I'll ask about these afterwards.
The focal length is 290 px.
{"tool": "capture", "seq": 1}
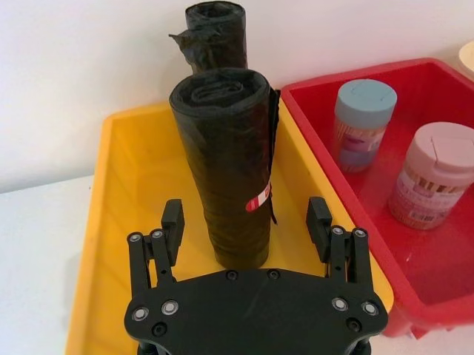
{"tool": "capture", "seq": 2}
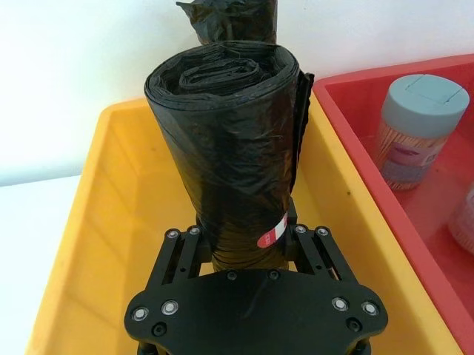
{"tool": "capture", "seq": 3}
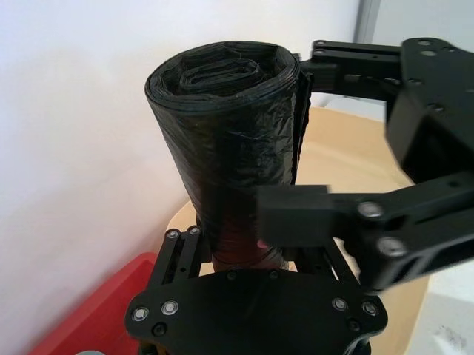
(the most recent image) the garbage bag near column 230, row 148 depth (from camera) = 8.4 cm.
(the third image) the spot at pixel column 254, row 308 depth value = 9.3 cm.
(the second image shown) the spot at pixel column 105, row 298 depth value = 18.1 cm.
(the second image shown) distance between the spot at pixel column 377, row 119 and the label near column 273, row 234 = 19.7 cm.
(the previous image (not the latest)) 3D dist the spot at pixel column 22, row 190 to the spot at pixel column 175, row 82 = 28.2 cm.
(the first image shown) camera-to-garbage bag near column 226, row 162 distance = 14.4 cm.
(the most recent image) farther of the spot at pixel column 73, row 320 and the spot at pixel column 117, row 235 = The spot at pixel column 117, row 235.
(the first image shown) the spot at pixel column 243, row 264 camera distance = 23.0 cm.
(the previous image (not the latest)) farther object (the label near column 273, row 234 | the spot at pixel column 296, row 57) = The spot at pixel column 296, row 57.
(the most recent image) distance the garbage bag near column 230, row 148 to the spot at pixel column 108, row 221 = 23.8 cm.
